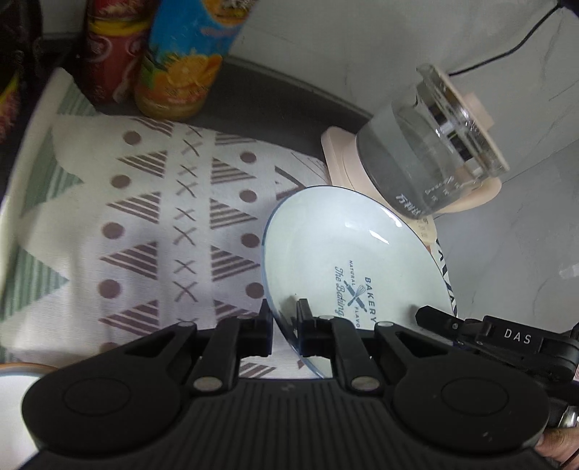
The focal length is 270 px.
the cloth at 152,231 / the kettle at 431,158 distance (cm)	26.1
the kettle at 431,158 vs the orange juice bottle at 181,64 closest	orange juice bottle
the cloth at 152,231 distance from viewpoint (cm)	19.0
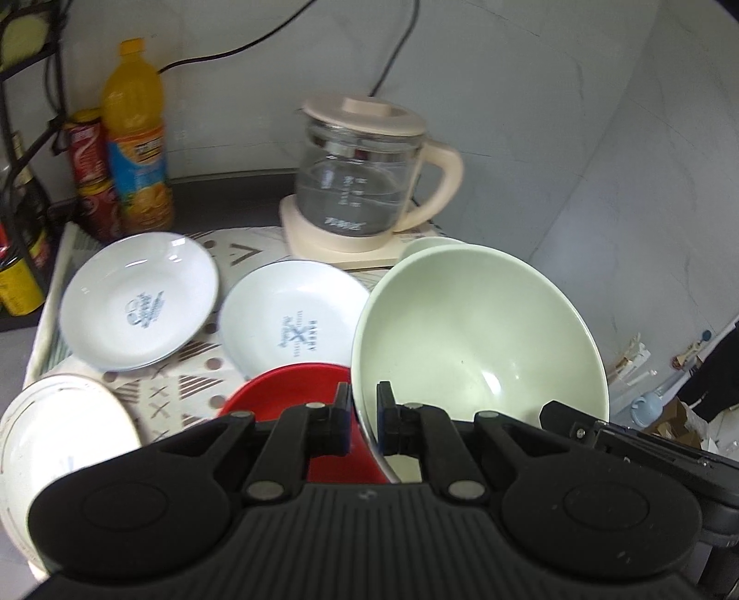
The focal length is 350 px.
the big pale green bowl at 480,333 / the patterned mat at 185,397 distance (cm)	26.4
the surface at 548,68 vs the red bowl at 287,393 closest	red bowl at 287,393
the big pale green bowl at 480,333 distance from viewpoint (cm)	21.3
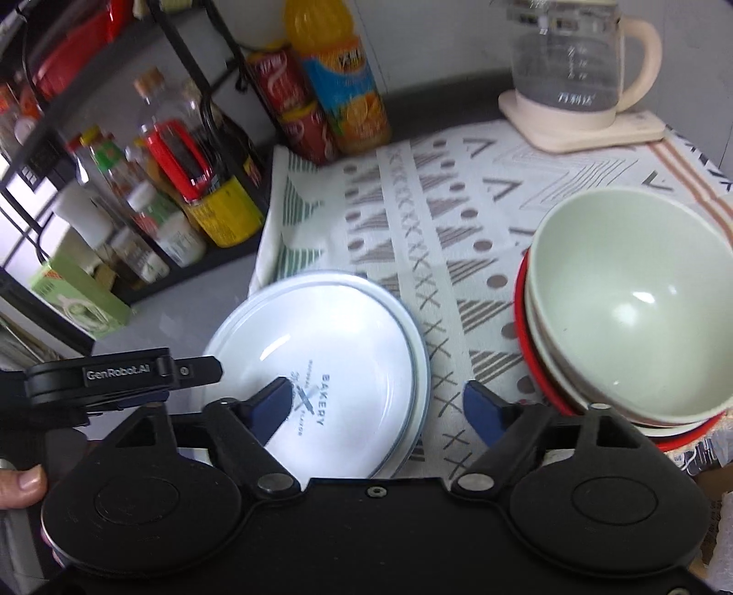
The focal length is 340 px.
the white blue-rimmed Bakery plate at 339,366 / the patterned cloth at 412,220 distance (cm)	16.5
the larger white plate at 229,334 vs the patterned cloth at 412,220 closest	larger white plate
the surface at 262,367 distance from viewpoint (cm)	27.9
